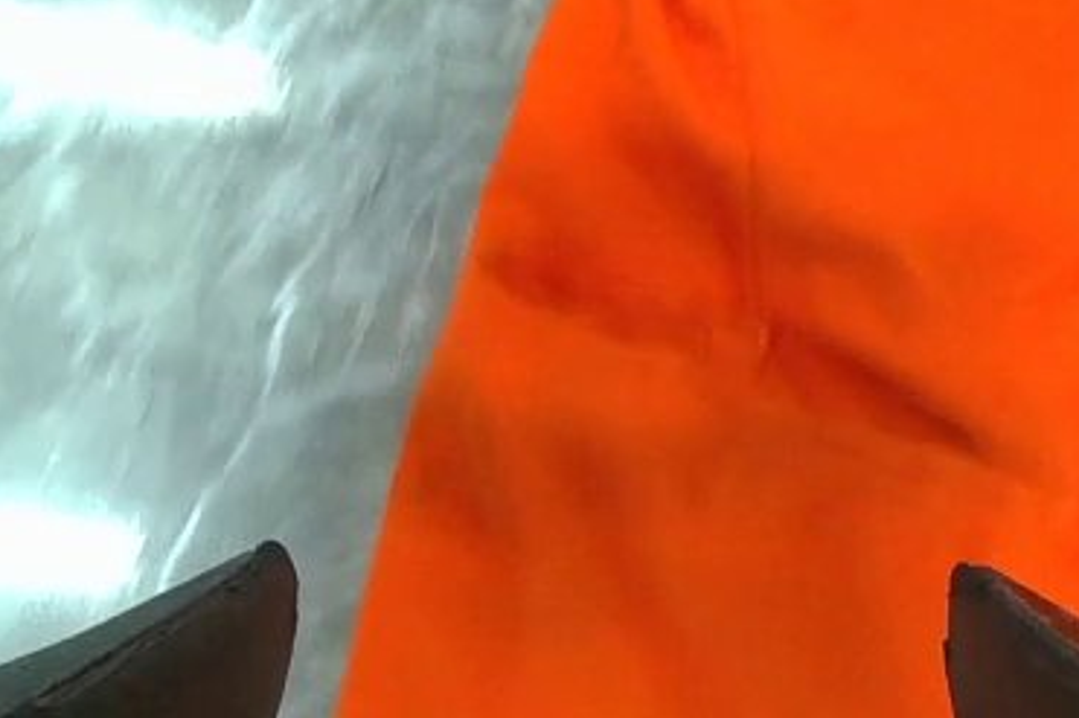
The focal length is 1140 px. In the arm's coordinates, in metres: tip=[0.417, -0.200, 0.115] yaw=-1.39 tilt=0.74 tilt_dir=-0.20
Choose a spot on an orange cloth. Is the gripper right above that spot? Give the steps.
Orange cloth: pixel (978, 91)
Where the gripper would land: (499, 453)
Gap right in the image ≈ 0.101 m
Gap up in the image ≈ 0.074 m
Image right, in the arm's axes = (cos(yaw), sin(yaw)) = (cos(-1.39), sin(-1.39)) = (0.180, -0.984)
Image up, in the arm's axes = (-sin(yaw), cos(yaw)) = (0.984, 0.180)
Move = gap right × image right + gap up × image up = 0.101 × (0.180, -0.984) + 0.074 × (0.984, 0.180) = (0.091, -0.086) m
New position = tip + move = (0.417, -0.200) + (0.091, -0.086) = (0.508, -0.286) m
Distance to move = √(0.091² + (-0.086)²) = 0.125 m
Lined up (within 0.02 m)? 0.125 ≥ 0.02, so no
